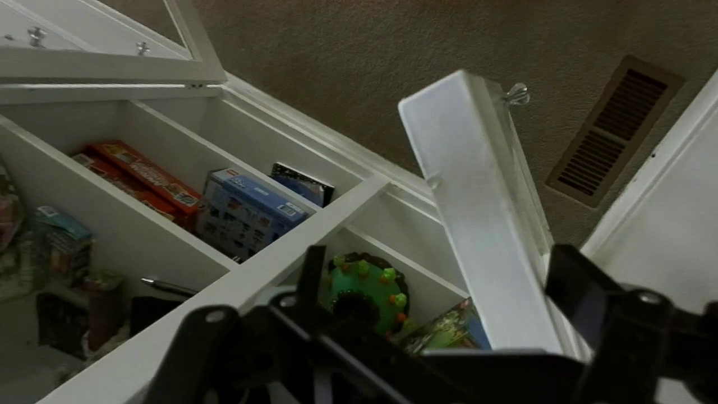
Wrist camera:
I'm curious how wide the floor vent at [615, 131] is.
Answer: About 13.8cm.
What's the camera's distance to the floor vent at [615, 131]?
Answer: About 96.2cm.
